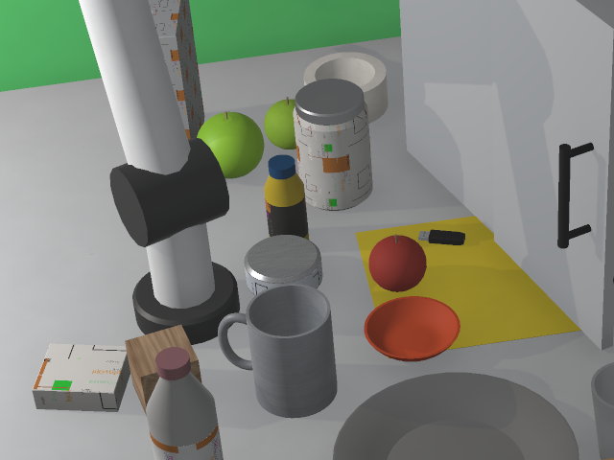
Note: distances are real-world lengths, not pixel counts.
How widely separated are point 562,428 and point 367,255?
1.193 feet

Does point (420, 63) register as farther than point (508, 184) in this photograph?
Yes

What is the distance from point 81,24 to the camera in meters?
2.189

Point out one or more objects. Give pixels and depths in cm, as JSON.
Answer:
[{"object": "bottle", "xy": [181, 412], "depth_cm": 148.7}, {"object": "box", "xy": [82, 378], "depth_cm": 171.8}]

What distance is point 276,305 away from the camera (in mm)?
1700

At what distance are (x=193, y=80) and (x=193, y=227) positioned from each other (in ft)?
1.176

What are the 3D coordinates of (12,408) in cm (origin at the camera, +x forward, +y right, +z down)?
(173.0, -30.3, 18.4)

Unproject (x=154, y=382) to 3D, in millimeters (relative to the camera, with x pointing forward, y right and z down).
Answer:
(1674, -152, 153)

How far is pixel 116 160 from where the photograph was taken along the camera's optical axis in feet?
6.827

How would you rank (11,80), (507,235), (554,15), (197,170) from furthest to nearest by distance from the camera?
(11,80)
(507,235)
(197,170)
(554,15)

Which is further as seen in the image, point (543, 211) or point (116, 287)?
point (116, 287)

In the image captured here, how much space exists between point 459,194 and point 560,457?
448mm

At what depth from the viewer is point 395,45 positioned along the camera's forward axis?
2.250 meters

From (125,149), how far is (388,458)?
1.339 feet

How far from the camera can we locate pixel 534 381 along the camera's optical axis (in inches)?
67.02

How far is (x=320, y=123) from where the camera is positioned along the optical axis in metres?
1.886

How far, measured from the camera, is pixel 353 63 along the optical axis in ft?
7.038

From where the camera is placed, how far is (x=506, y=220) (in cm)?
184.1
